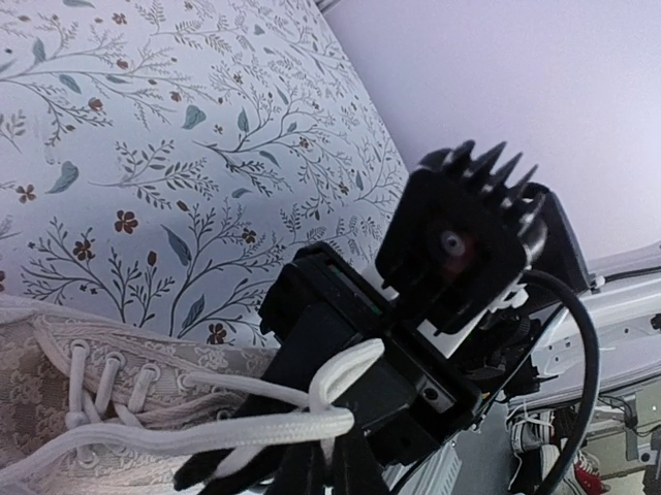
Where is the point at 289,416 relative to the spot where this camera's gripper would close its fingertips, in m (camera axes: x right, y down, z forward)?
(-0.009, -0.011, -0.017)

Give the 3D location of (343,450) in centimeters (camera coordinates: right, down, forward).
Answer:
(0.4, 4.6, 6.9)

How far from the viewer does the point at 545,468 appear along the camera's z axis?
1.756 feet

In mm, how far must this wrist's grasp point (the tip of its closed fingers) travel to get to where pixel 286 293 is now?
61

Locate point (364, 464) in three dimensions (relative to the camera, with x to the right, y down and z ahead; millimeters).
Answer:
(8, 47, 64)

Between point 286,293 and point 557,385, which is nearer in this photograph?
point 286,293

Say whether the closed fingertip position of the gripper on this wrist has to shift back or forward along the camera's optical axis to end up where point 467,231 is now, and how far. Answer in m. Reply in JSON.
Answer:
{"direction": "back", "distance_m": 0.017}

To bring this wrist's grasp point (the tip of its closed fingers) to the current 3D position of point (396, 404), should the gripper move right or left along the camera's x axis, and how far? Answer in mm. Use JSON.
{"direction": "right", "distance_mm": 22}

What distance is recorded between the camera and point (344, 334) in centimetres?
12.0

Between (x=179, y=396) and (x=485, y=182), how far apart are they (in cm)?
13.7

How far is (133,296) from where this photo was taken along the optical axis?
18.9 centimetres

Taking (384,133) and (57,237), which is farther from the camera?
(384,133)

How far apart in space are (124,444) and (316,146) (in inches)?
14.84

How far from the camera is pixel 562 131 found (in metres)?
0.518

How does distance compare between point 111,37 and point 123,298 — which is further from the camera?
point 111,37

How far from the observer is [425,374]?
4.72 inches

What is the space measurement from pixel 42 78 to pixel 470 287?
277 millimetres

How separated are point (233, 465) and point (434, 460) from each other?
15.37 inches

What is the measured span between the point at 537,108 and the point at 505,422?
25.73 inches

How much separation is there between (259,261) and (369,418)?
0.196m

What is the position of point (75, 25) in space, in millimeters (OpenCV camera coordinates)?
(-204, -177, 197)

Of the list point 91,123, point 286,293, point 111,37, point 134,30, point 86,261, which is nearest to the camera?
point 286,293

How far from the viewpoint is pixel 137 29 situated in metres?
0.249

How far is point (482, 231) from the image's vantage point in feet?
0.239

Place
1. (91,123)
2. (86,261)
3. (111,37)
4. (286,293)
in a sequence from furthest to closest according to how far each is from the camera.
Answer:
1. (111,37)
2. (91,123)
3. (86,261)
4. (286,293)

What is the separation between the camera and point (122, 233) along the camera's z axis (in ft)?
0.641

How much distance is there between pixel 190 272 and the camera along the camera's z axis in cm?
22.7
